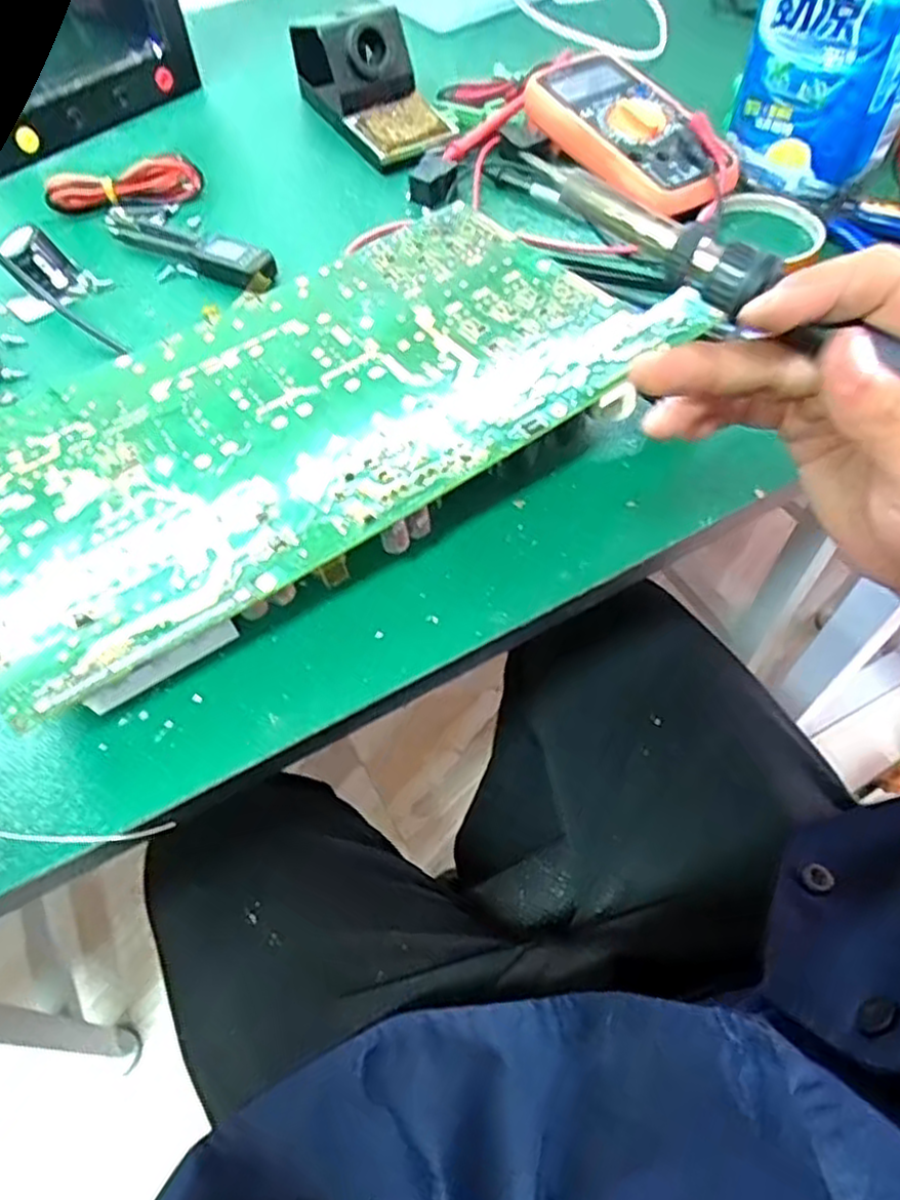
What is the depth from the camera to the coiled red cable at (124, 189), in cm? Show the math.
Edge pixels: (45, 199), (202, 176)
Real size across the view ≈ 11.8 cm
Apparent size = √((202 - 45)² + (199 - 176)²) = 159 px
Focal length ≈ 750 px
Distance from the camera = focal length × real size / apparent size = 750 × 11.8 / 159 = 55.7 cm
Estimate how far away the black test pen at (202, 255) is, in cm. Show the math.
Edge pixels: (106, 224), (276, 277)
Real size across the view ≈ 12.4 cm
Apparent size = √((276 - 106)² + (277 - 224)²) = 178 px
Distance from the camera = focal length × real size / apparent size = 750 × 12.4 / 178 = 52.2 cm
